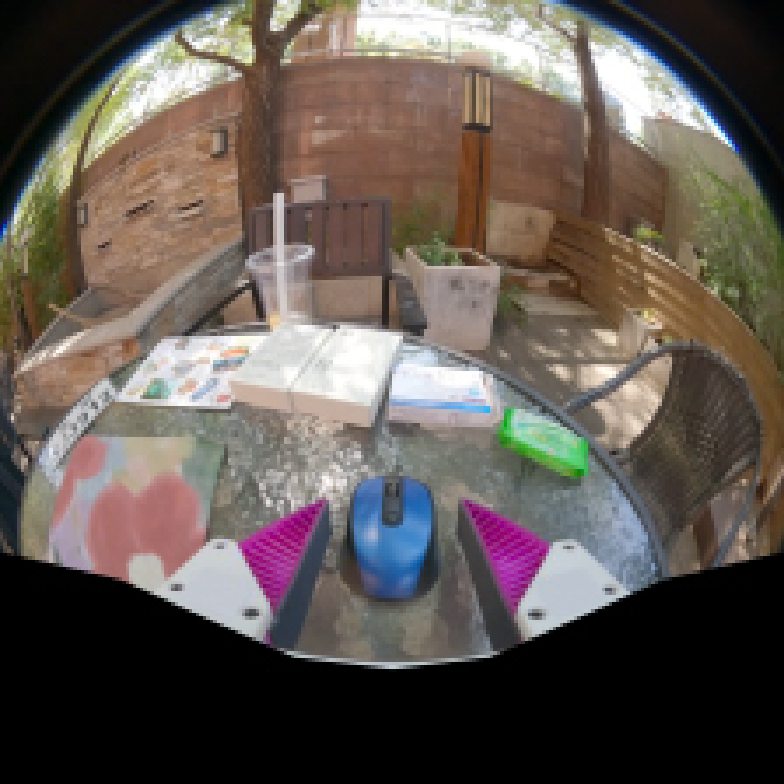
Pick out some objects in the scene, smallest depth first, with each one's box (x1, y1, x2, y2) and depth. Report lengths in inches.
- blue computer mouse: [346, 476, 438, 598]; 6.4 in
- green plastic packet: [497, 410, 588, 480]; 9.7 in
- white box: [290, 326, 402, 427]; 11.0 in
- white box: [388, 364, 500, 427]; 11.1 in
- white box: [231, 326, 332, 413]; 11.1 in
- clear plastic cup: [245, 245, 315, 329]; 12.7 in
- sticker sheet: [116, 336, 266, 410]; 13.2 in
- brown slatted chair: [248, 196, 427, 336]; 35.2 in
- white planter: [406, 248, 500, 350]; 59.0 in
- white planter: [616, 308, 662, 360]; 65.8 in

